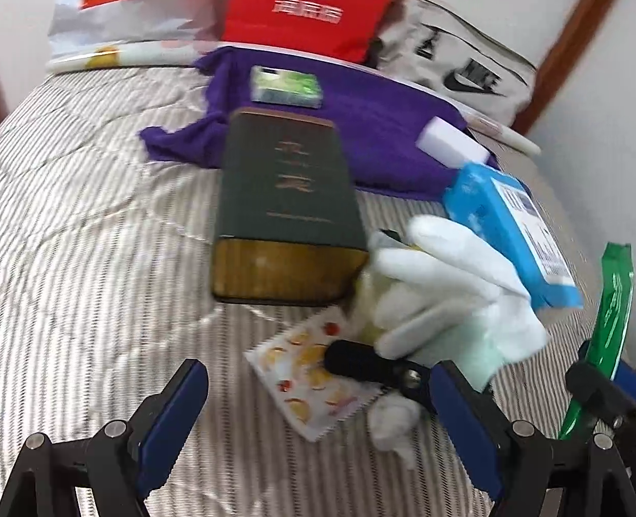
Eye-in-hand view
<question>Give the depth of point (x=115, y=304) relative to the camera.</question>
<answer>approx. 15.8cm</answer>
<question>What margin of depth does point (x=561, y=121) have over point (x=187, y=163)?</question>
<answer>approx. 31.6cm</answer>
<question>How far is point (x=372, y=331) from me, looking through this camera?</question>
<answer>approx. 16.6cm</answer>
